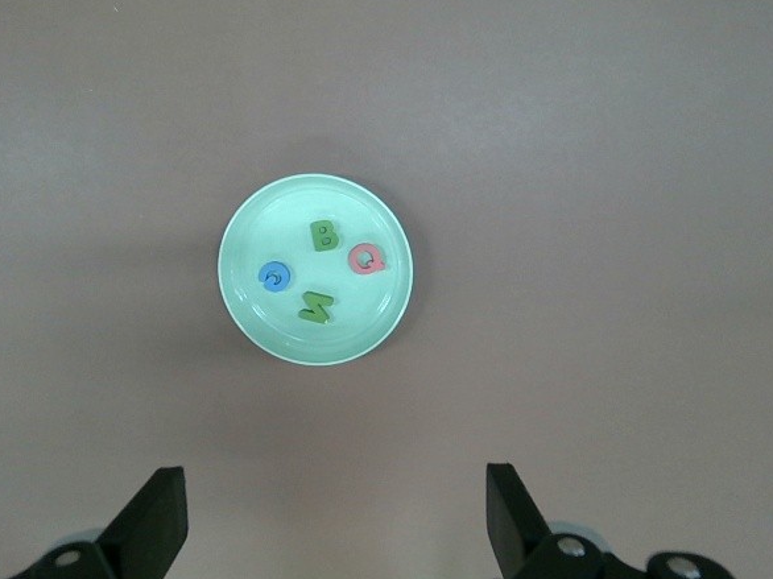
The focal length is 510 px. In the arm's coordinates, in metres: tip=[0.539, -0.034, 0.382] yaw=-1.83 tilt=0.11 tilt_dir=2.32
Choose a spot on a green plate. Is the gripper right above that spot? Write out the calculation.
Green plate: at (315, 263)
Spot straight below the gripper: (376, 270)
Gap right in the picture ≈ -0.065 m
Gap up in the picture ≈ 0.008 m
Picture right, in the arm's axes = (cos(yaw), sin(yaw)) = (cos(-1.83), sin(-1.83)) = (-0.256, -0.967)
Picture up, in the arm's axes = (-sin(yaw), cos(yaw)) = (0.967, -0.256)
Move = gap right * picture right + gap up * picture up = -0.065 * (-0.256, -0.967) + 0.008 * (0.967, -0.256) = (0.024, 0.061) m
Goal = tip + move = (0.539, -0.034) + (0.024, 0.061) = (0.563, 0.027) m
Length of the move = sqrt(0.024^2 + 0.061^2) = 0.066 m
Lined up (within 0.02 m)? 0.066 >= 0.02, so no
